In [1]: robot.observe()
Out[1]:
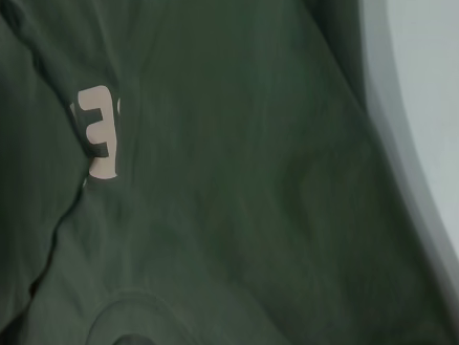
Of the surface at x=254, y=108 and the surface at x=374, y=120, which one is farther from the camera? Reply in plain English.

The surface at x=254, y=108 is more distant.

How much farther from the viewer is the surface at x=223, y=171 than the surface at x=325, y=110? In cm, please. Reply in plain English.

5.0 cm more distance.

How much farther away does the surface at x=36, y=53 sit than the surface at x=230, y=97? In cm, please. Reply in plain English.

It's 16.0 cm farther away.

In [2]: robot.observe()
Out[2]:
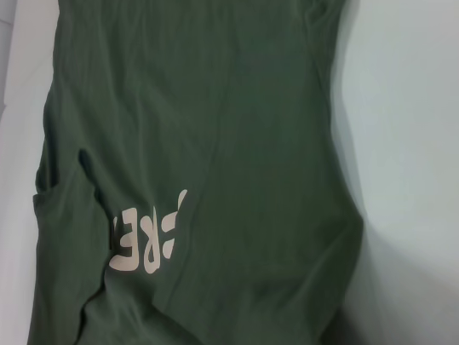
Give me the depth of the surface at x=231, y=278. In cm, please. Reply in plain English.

31.1 cm.

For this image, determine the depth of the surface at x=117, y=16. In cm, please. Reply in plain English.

It's 57.3 cm away.

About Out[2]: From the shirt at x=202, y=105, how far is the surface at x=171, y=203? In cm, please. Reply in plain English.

That's roughly 7.7 cm.

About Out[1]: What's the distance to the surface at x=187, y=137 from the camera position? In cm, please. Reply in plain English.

Approximately 30.2 cm.

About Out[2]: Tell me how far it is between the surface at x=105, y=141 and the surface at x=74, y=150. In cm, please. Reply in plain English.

Straight line: 8.6 cm.

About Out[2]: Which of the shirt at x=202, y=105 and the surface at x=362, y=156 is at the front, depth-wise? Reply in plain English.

That's the surface at x=362, y=156.

